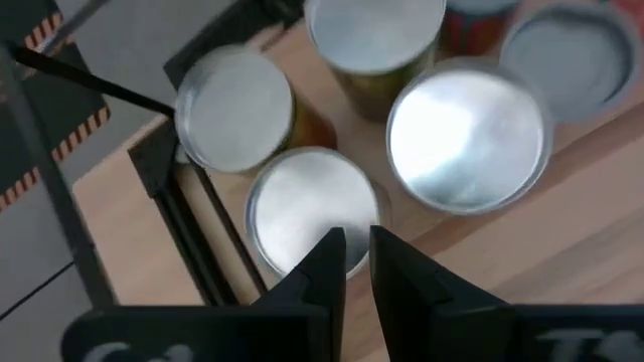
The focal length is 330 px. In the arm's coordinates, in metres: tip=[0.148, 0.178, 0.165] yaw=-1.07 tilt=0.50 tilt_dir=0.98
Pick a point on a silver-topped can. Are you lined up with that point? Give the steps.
Silver-topped can: pixel (312, 196)
Where the gripper would land: (369, 234)
Gap right in the image ≈ -0.027 m
Gap up in the image ≈ 0.018 m
Image right, in the arm's axes = (cos(yaw), sin(yaw)) = (cos(-1.07), sin(-1.07)) = (0.480, -0.877)
Image up, in the arm's axes = (-sin(yaw), cos(yaw)) = (0.877, 0.480)
Move = gap right × image right + gap up × image up = -0.027 × (0.480, -0.877) + 0.018 × (0.877, 0.480) = (0.003, 0.032) m
New position = tip + move = (0.148, 0.178) + (0.003, 0.032) = (0.151, 0.210) m
Distance to move = √(0.003² + 0.032²) = 0.032 m
Lined up (within 0.02 m)? 0.032 ≥ 0.02, so no
